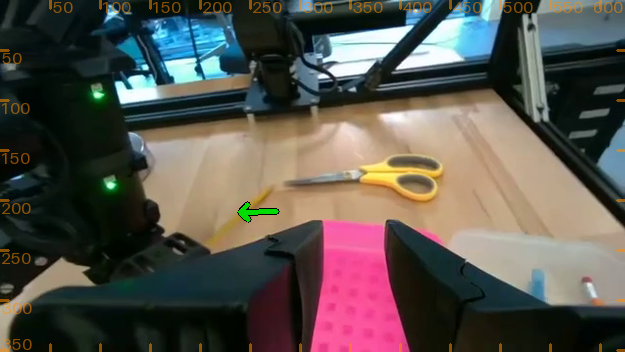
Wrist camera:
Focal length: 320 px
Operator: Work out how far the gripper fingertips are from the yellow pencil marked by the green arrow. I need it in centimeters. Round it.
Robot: It's 28 centimetres.
